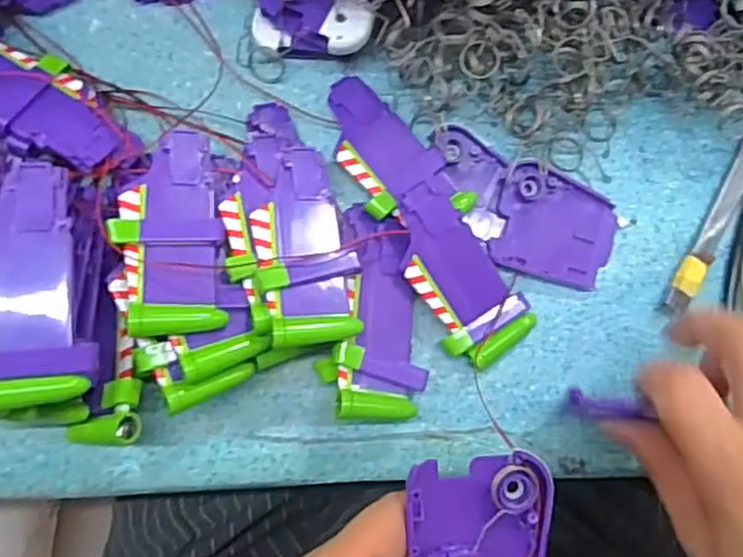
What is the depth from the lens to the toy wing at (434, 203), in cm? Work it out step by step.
Opposite edges: (343, 77), (502, 356)
True size parallel to the image plane ≈ 15.2 cm
Size in pixels = sqrt((502 - 343)^2 + (356 - 77)^2) = 321 px
Focal length ≈ 670 px
Distance from the camera = focal length * true size / size in pixels = 670 * 15.2 / 321 = 31.7 cm
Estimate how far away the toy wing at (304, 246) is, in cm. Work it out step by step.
Opposite edges: (293, 146), (314, 345)
True size parallel to the image plane ≈ 8.8 cm
Size in pixels = sqrt((314 - 293)^2 + (345 - 146)^2) = 200 px
Distance from the camera = focal length * true size / size in pixels = 670 * 8.8 / 200 = 29.5 cm
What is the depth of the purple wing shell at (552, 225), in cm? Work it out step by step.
Opposite edges: (496, 207), (613, 246)
True size parallel to the image plane ≈ 6.1 cm
Size in pixels = sqrt((613 - 496)^2 + (246 - 207)^2) = 123 px
Distance from the camera = focal length * true size / size in pixels = 670 * 6.1 / 123 = 33.2 cm
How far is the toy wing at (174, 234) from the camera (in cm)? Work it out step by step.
Opposite edges: (168, 132), (192, 333)
True size parallel to the image plane ≈ 8.6 cm
Size in pixels = sqrt((192 - 168)^2 + (333 - 132)^2) = 202 px
Distance from the camera = focal length * true size / size in pixels = 670 * 8.6 / 202 = 28.5 cm
